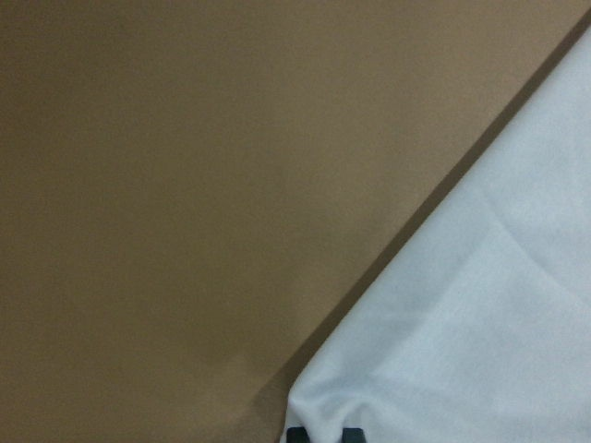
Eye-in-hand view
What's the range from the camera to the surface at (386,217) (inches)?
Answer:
6.7 in
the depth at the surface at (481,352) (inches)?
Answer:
6.7 in
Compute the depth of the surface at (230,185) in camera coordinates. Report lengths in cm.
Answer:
16.1 cm
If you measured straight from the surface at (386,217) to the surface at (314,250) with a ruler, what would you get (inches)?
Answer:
1.3 in
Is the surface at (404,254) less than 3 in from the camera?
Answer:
no
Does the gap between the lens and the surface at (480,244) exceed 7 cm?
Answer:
yes
